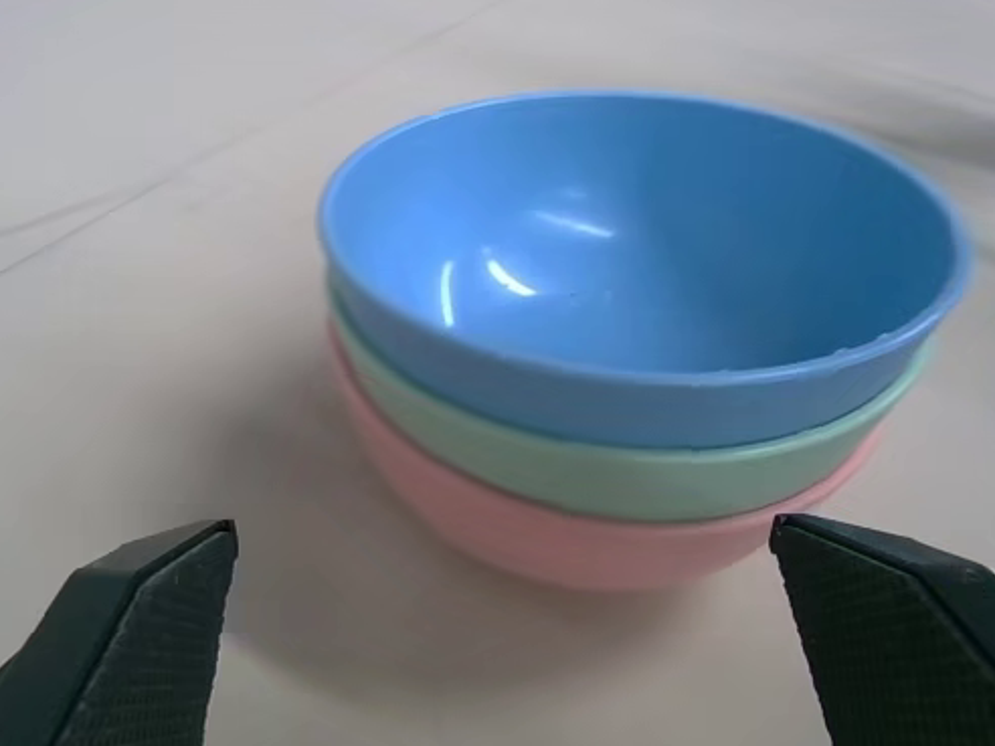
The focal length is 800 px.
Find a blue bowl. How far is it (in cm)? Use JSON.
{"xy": [646, 259], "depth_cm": 22.5}
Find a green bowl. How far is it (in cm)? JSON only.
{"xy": [595, 457], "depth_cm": 13.6}
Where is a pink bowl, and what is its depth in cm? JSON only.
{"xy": [595, 542], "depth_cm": 15.3}
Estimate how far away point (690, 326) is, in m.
0.218
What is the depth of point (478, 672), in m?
0.175
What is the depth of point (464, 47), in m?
0.424
